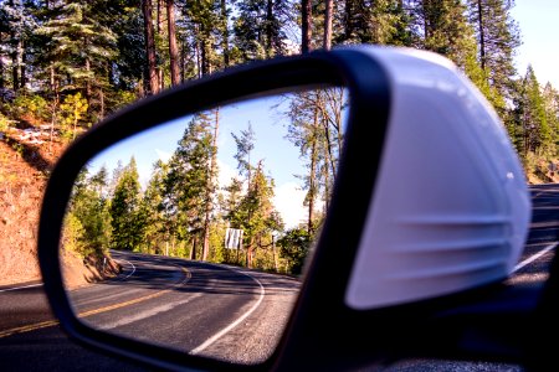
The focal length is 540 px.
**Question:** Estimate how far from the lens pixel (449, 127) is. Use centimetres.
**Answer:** 34.3

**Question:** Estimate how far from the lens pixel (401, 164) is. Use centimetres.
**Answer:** 32.6

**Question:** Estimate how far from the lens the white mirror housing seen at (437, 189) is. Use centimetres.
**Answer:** 33.2

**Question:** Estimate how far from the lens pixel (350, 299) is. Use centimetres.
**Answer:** 31.7

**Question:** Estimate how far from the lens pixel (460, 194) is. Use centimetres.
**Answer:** 34.0

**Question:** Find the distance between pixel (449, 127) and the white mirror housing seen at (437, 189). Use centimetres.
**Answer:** 4.2

